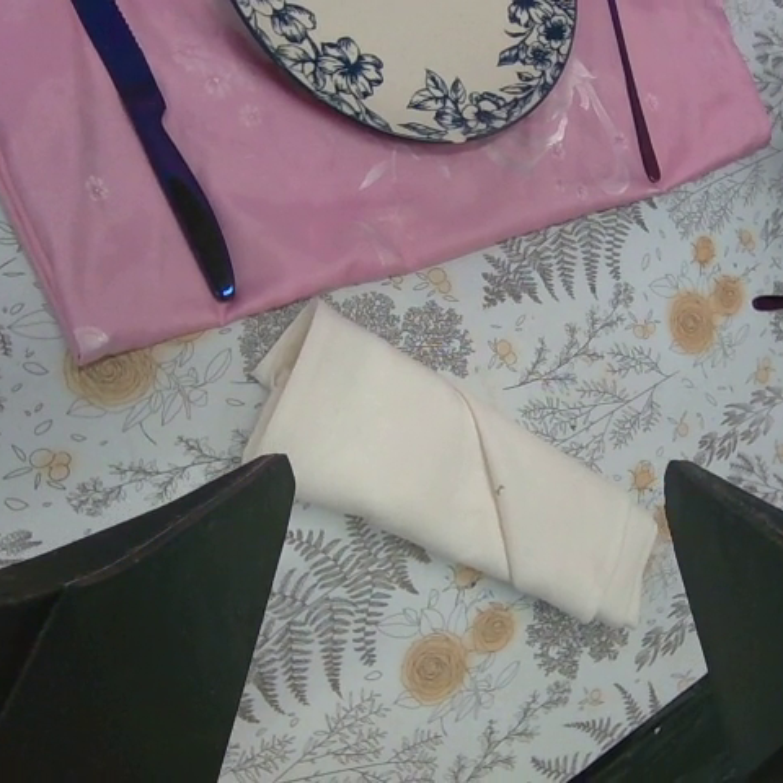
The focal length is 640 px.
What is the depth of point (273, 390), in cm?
31.0
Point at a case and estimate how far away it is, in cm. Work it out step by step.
Pixel: (480, 491)
Opposite edges: (258, 367), (640, 598)
Size in the image = sqrt((640 - 258)**2 + (598 - 367)**2) = 446 px
Actual size ~ 26.0 cm
Depth = focal length * actual size / size in the image = 640 * 26.0 / 446 = 37.3 cm
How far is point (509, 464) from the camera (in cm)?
35.6
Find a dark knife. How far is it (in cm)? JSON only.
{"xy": [170, 147], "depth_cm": 31.9}
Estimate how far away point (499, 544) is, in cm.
35.5
